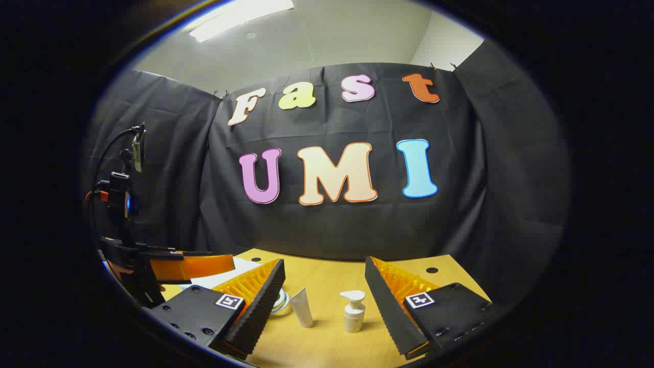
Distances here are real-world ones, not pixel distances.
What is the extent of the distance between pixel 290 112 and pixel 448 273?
1.257 m

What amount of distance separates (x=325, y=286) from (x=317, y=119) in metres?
0.931

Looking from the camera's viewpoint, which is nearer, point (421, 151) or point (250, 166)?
point (421, 151)

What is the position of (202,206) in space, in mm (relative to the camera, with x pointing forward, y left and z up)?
(915, 898, -144)

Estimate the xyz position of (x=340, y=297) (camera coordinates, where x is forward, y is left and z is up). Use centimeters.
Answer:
(46.3, -4.6, -43.9)

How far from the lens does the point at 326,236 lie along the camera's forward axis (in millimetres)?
772

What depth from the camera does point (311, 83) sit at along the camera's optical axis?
896 millimetres

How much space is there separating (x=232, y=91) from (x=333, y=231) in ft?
5.512

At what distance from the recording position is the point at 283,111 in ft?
2.924

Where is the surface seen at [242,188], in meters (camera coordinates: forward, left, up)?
(0.892, 0.511, 0.005)

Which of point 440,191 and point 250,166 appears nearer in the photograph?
point 440,191

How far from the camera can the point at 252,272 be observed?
0.348 ft

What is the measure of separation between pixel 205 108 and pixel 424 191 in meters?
1.679

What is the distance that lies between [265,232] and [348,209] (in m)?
0.487

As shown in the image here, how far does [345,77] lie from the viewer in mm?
861

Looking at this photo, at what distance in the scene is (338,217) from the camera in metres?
0.751

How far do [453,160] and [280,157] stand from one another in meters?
0.920

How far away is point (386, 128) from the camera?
75.4 centimetres

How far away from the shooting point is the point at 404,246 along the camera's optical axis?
0.673 metres

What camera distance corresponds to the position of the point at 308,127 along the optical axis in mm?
842
